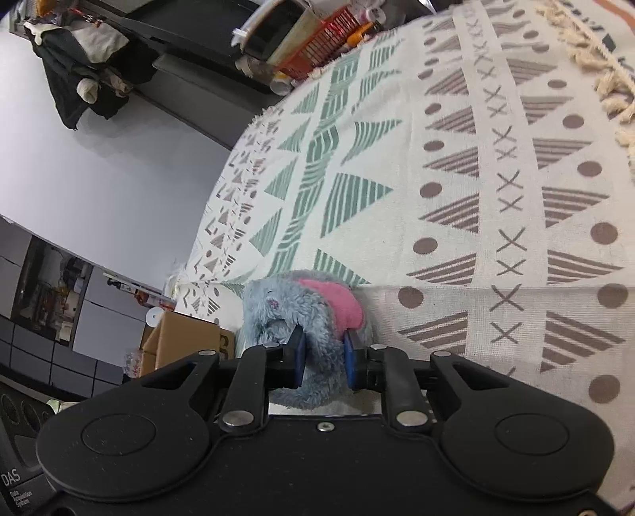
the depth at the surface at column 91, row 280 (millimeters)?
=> roughly 1982 mm
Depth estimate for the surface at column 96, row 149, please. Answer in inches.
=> roughly 43.8 in
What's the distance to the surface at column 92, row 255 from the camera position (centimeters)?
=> roughly 113.7 cm
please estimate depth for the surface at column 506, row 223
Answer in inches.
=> roughly 6.4 in
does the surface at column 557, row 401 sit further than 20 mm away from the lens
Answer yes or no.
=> yes
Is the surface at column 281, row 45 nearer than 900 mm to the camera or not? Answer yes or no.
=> yes
